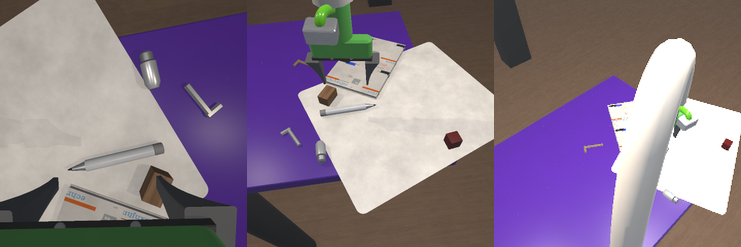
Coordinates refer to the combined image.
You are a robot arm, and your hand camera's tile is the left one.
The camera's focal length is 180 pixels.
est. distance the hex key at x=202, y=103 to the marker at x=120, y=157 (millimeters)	132
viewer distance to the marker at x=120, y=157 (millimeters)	236
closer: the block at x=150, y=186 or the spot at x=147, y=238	spot at x=147, y=238
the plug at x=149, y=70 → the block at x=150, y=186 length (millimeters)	148
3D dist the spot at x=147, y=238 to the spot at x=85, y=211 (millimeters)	204
